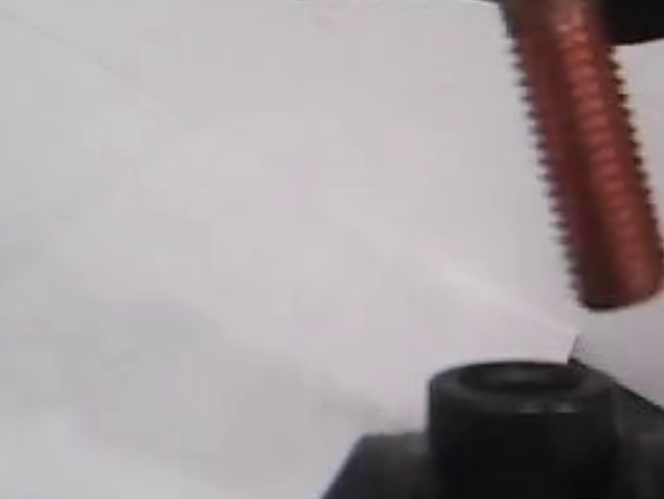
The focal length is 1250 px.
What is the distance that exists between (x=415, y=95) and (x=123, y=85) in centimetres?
17.7

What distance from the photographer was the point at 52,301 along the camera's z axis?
0.62 metres

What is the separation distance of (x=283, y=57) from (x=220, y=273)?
0.13 meters

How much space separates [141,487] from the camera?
0.56m

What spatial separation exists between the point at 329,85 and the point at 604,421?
614mm

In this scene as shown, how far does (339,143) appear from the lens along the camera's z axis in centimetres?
72.8

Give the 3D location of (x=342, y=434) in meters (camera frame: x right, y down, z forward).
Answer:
(0.006, 0.090, 0.629)

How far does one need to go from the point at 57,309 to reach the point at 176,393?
2.72 inches

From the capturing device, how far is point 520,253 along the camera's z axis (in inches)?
28.65

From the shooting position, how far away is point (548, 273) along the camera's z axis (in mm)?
729

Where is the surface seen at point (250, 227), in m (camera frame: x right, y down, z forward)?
(-0.045, -0.012, 0.718)

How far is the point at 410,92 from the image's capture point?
69.5cm

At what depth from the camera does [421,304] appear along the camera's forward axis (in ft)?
2.39

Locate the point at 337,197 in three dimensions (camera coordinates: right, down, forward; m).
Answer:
(0.003, -0.031, 0.747)

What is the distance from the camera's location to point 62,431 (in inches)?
22.31

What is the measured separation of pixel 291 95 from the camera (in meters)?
0.72

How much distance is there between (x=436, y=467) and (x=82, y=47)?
0.67 meters
